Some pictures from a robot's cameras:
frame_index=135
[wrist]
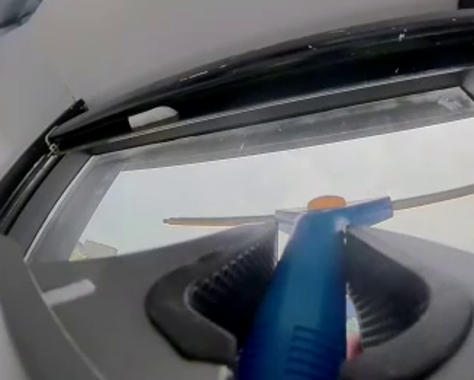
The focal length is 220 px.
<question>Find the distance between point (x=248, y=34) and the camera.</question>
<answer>Depth: 28.4 cm.</answer>
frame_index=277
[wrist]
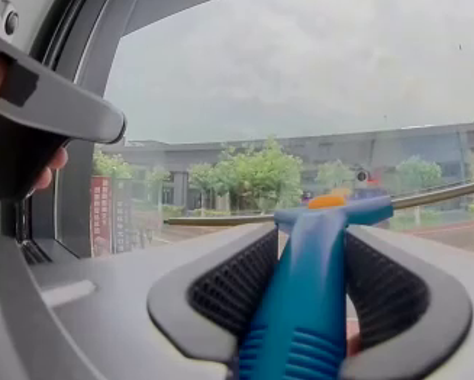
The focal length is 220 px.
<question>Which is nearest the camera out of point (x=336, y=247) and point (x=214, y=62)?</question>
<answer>Point (x=336, y=247), I think.</answer>
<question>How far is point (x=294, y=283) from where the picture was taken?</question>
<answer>8.8 cm, roughly.</answer>
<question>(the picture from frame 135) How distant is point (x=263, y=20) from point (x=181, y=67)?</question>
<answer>Looks like 18.0 cm.</answer>
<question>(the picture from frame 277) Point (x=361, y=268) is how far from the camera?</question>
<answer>The camera is 8.3 cm from point (x=361, y=268).</answer>
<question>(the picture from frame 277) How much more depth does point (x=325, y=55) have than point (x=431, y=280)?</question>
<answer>Looks like 15.6 cm.</answer>
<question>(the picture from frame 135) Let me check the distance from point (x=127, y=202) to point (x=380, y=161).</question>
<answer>The distance is about 34.5 cm.</answer>
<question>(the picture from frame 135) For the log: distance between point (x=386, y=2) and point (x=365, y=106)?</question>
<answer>16.1 cm</answer>
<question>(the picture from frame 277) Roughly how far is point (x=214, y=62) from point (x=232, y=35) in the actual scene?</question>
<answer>My estimate is 4.9 cm.</answer>
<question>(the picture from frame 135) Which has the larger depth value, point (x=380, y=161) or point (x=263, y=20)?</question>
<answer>My answer is point (x=263, y=20).</answer>
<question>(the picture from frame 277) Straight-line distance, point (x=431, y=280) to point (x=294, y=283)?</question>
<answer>Close to 5.1 cm.</answer>
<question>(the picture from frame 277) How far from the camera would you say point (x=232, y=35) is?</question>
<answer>Close to 27.6 cm.</answer>
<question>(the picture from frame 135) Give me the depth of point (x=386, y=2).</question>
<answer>I'd estimate 17.3 cm.</answer>
